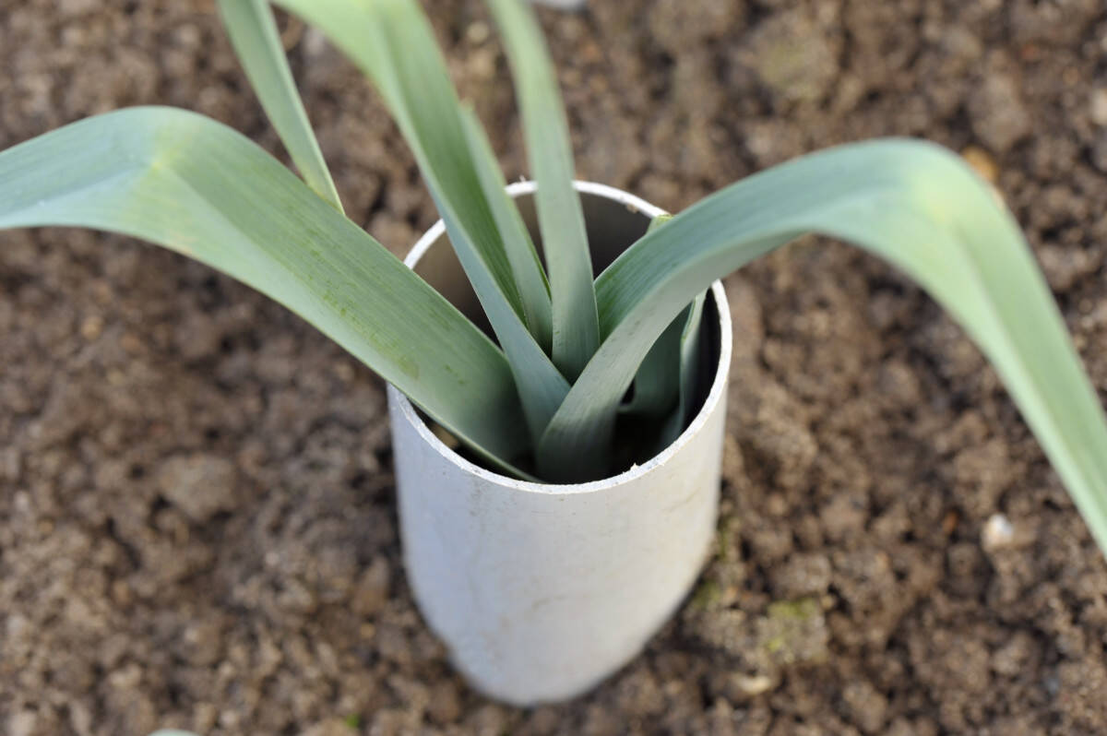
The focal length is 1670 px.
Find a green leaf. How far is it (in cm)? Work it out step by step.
Pixel: (511, 234)
Edge pixels: (467, 109), (549, 350)
Size in pixels = √((549 − 467)² + (350 − 109)²) = 255 px
Actual size ≈ 7.2 cm
Depth = focal length × actual size / size in pixels = 1670 × 7.2 / 255 = 47.2 cm
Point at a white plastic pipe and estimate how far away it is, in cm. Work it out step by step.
Pixel: (553, 541)
Edge pixels: (530, 701), (601, 187)
Size in pixels = √((601 − 530)² + (701 − 187)²) = 519 px
Actual size ≈ 17.9 cm
Depth = focal length × actual size / size in pixels = 1670 × 17.9 / 519 = 57.6 cm
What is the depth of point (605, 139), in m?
0.747
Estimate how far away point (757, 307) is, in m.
0.716
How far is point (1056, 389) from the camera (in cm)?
40.1
